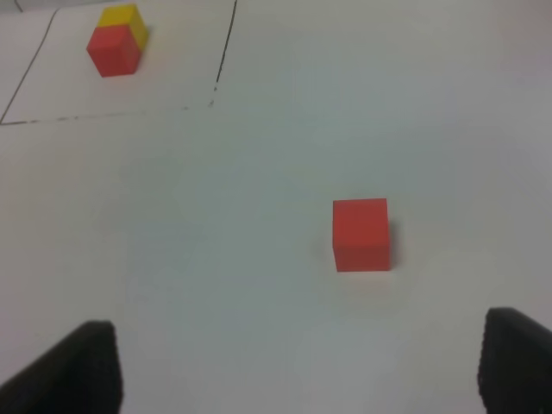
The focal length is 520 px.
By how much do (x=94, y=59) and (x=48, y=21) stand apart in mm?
181

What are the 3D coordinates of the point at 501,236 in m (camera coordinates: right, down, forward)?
(0.165, 0.021, 0.391)

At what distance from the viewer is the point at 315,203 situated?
438 millimetres

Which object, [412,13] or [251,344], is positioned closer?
[251,344]

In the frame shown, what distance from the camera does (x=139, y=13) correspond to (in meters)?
0.611

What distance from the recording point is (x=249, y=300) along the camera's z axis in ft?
1.291

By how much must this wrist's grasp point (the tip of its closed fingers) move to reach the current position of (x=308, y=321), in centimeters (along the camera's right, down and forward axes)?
(1.9, 5.1, 25.5)

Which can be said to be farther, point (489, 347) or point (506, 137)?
point (506, 137)

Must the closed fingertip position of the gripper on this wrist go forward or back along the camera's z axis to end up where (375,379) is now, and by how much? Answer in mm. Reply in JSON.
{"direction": "forward", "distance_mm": 223}

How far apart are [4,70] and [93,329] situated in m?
0.636

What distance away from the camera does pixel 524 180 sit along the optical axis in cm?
41.8

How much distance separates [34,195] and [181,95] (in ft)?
0.577

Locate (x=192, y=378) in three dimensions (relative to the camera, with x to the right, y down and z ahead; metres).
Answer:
(-0.059, 0.118, 0.364)

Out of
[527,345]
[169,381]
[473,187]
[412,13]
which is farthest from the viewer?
[412,13]

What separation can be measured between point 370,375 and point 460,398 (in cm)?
5.5

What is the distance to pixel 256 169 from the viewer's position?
1.554 feet

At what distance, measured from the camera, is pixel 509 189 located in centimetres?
41.5

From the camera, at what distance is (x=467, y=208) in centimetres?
41.1

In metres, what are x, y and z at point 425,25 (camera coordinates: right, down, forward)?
(0.155, -0.192, 0.557)

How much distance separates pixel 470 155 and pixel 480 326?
154 mm

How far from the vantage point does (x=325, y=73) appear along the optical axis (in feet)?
1.764

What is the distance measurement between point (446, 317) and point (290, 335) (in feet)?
0.353

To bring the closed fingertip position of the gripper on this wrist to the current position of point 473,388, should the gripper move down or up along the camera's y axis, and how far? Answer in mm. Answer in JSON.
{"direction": "down", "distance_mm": 83}

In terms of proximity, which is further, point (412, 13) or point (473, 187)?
point (412, 13)

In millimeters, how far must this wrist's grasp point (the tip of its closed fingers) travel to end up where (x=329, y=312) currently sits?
263

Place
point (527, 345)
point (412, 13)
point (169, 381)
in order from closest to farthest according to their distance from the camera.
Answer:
point (527, 345), point (169, 381), point (412, 13)

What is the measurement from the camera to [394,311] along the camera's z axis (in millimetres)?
369
